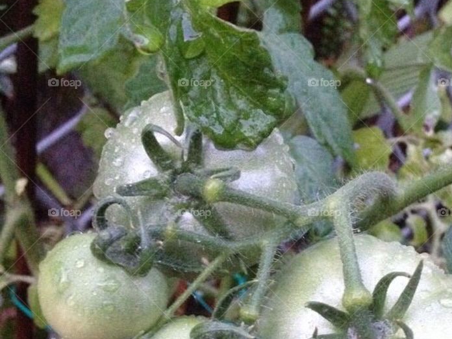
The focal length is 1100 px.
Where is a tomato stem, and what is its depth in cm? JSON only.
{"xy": [348, 256], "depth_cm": 28.6}
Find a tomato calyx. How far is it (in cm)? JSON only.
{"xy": [367, 328], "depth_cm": 29.1}
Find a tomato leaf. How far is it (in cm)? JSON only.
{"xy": [206, 58], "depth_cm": 29.3}
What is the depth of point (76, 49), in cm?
34.1
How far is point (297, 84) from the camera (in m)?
0.401
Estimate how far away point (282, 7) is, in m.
0.418
